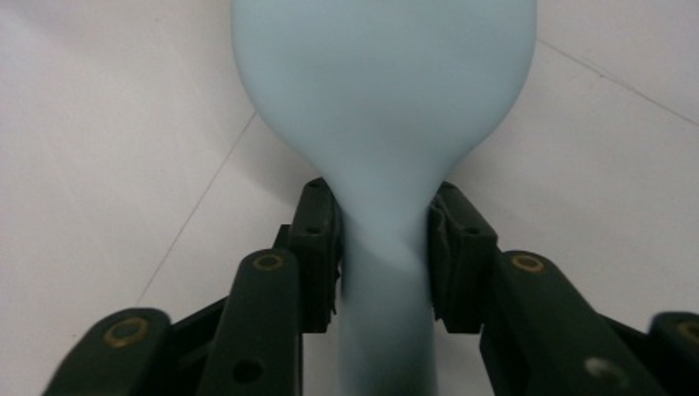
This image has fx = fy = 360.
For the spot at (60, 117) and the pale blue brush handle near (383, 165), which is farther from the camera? The spot at (60, 117)
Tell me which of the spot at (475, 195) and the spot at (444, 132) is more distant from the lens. The spot at (475, 195)
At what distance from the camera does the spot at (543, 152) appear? 11.1 centimeters
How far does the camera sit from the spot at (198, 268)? 10.8 centimeters
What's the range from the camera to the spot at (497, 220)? 10.9 centimeters
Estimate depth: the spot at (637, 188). 11.0 centimeters
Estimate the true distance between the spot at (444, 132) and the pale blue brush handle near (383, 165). 1.5 centimeters
